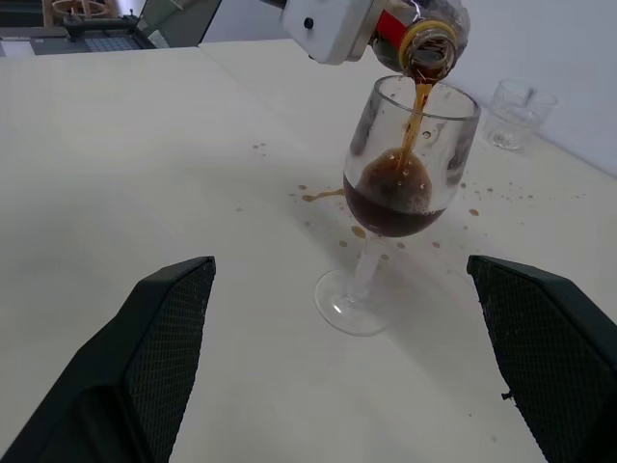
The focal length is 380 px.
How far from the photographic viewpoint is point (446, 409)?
0.26 metres

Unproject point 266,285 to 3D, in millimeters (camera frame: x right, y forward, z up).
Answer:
(-32, 310, -42)

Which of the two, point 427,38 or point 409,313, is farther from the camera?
point 409,313

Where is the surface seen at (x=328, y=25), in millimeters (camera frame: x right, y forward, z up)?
(10, 183, 100)

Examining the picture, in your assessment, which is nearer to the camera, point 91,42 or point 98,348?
point 98,348

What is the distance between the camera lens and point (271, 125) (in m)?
0.50

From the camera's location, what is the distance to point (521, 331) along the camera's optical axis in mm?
80

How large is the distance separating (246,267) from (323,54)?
0.18 meters

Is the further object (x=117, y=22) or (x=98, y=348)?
(x=117, y=22)

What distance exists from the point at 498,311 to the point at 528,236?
385 mm

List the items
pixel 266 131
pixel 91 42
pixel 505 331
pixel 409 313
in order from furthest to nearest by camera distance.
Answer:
pixel 91 42, pixel 266 131, pixel 409 313, pixel 505 331

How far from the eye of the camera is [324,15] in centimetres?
18.1

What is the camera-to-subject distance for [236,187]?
395 mm

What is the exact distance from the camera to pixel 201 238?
13.20 inches

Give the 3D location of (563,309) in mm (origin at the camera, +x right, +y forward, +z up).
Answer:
(47, 70, -14)

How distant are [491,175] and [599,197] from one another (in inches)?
6.05

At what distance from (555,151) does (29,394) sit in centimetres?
70.4

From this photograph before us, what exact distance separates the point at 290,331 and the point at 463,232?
8.88 inches

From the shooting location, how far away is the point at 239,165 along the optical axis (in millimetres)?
424

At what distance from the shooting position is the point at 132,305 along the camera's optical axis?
7.1 cm

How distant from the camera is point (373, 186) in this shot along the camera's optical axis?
0.21 meters

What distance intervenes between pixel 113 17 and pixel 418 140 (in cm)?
114.0

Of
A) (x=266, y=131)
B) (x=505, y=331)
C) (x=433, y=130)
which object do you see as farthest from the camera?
(x=266, y=131)
